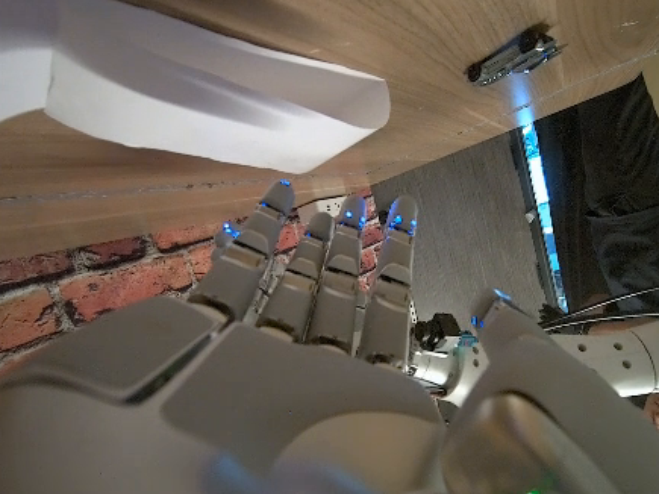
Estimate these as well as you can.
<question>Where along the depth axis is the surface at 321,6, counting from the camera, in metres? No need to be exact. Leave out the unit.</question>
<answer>0.16</answer>
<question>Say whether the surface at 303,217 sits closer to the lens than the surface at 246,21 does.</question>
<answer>No.</answer>
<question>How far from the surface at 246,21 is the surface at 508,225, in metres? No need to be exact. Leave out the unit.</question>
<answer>1.96</answer>
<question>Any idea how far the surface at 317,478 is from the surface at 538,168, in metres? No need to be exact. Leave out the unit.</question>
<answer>2.03</answer>
